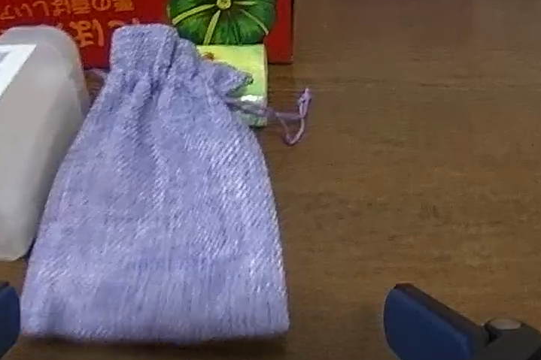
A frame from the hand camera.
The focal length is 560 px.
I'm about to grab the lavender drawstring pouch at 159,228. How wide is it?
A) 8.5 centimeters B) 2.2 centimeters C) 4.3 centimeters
A)
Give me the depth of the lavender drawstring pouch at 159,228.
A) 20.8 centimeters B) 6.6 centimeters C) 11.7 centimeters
A)
